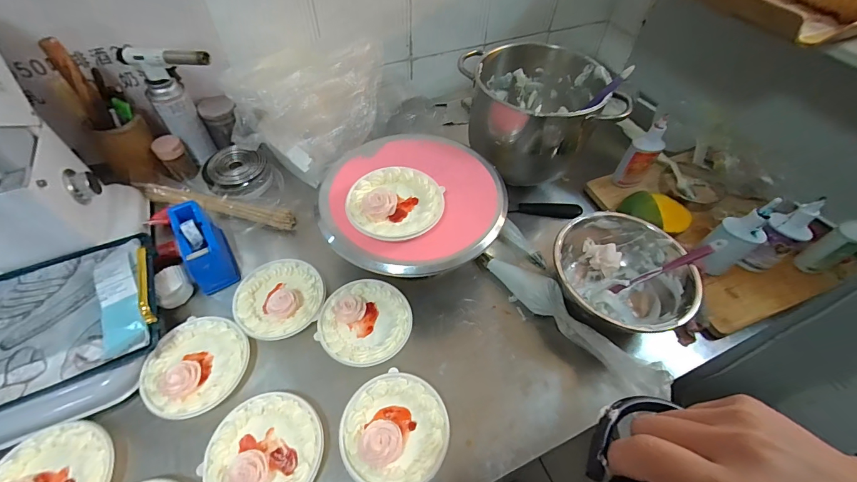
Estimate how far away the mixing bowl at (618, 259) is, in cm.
59.7
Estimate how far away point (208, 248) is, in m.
0.577
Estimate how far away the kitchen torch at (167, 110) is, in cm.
69.7
